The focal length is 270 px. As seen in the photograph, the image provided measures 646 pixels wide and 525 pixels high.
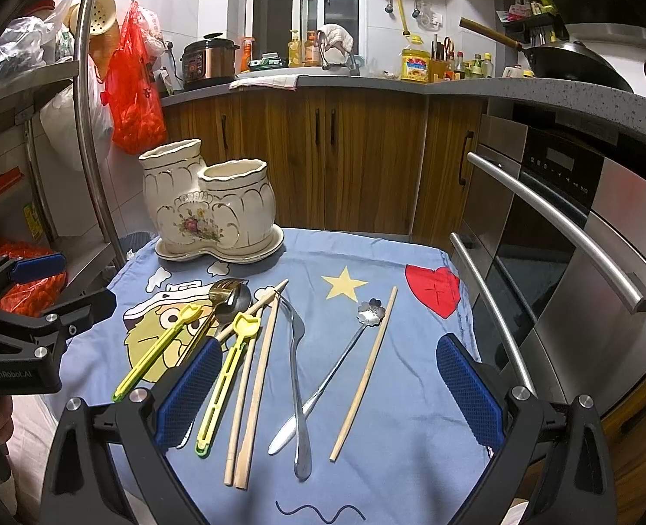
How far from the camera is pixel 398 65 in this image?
1.136m

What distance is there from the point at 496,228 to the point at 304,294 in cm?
43.6

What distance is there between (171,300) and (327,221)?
3.297 feet

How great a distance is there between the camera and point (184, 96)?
88.4cm

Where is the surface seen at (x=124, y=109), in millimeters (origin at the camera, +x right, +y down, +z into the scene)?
(-714, -547, 636)

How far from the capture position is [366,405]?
17.7cm

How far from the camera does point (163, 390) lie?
6.7 centimetres

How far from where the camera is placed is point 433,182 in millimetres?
872

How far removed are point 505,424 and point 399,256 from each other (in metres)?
0.293

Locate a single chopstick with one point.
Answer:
(365, 375)

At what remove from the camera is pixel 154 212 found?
27.0 centimetres

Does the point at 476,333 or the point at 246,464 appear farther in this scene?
the point at 476,333

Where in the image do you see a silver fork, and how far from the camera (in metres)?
(296,396), 0.185 metres

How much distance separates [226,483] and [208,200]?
0.264 meters

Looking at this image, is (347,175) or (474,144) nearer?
(474,144)

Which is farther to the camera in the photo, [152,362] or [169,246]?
[169,246]

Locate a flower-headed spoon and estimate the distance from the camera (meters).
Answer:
(369, 315), 0.257 meters

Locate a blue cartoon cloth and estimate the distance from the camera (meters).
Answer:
(399, 480), 0.125 meters

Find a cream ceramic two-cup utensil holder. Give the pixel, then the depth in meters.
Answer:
[209, 206], 0.268 meters

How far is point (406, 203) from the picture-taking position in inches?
44.77

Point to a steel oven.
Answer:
(569, 250)

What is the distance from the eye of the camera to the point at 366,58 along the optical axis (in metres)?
1.177

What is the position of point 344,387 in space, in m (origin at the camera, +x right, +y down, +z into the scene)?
(0.017, 0.098, 0.193)
